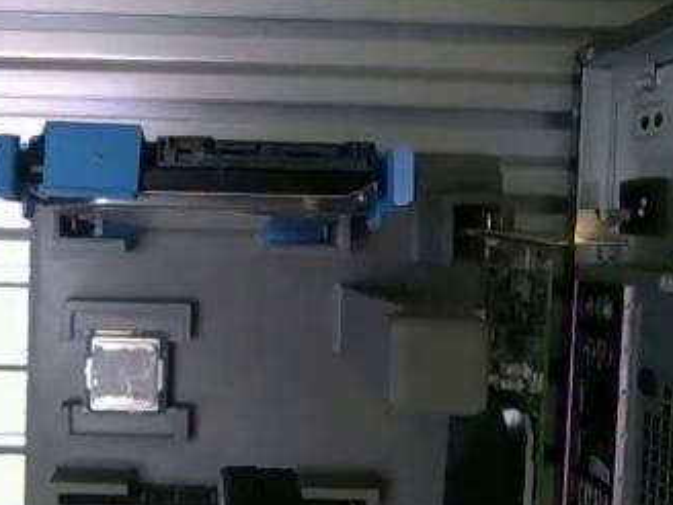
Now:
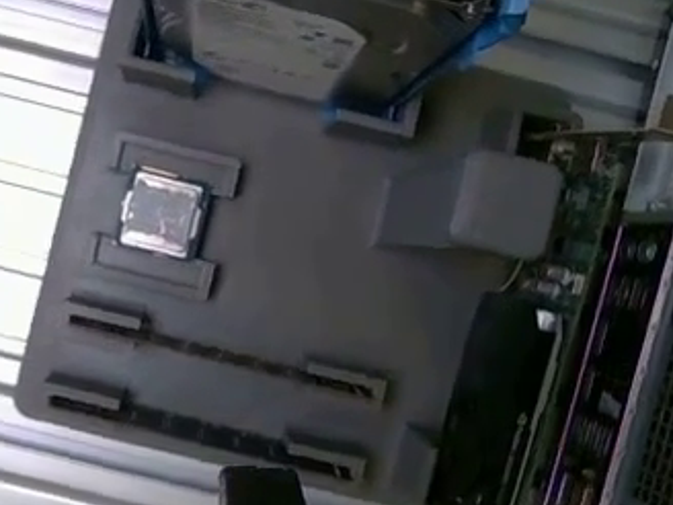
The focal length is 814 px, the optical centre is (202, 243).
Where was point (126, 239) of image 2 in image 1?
[96, 405]
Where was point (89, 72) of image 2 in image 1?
[24, 246]
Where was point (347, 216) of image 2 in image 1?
[306, 330]
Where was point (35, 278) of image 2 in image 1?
[19, 453]
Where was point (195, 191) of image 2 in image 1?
[153, 344]
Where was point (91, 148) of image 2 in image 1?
[43, 325]
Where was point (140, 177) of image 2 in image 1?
[96, 343]
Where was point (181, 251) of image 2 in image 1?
[152, 405]
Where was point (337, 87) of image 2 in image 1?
[264, 226]
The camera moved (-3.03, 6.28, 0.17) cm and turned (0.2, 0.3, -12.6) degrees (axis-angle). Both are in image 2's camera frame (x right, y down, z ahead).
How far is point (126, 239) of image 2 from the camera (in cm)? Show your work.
Match in image 1: (96, 405)
Lens distortion: small
With the camera's turn undone = (96, 405) rotated by (-0.2, -0.3, 12.6) degrees = (58, 381)
Disparity in y = 381 - 239 = 142 px
Pixels from centre = 381 - 243 = 138 px
Depth = (focal length * move down - pixels from centre * move ahead) / disparity = (814 * 6.28 - 138 * 0.17) / 142 = (5111.92 - 23.46) / 142 = 5088.46 / 142 = 35.8 cm
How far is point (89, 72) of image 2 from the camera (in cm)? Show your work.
Match in image 1: (24, 246)
Lens distortion: small
With the camera's turn undone = (24, 246) rotated by (-0.2, -0.3, 12.6) degrees = (23, 209)
Disparity in y = 209 - 72 = 137 px
Pixels from centre = 209 - 243 = -34 px
Depth = (focal length * move down - pixels from centre * move ahead) / disparity = (814 * 6.28 - (-34) * 0.17) / 137 = (5111.92 - (-5.78)) / 137 = 5117.7 / 137 = 37.4 cm
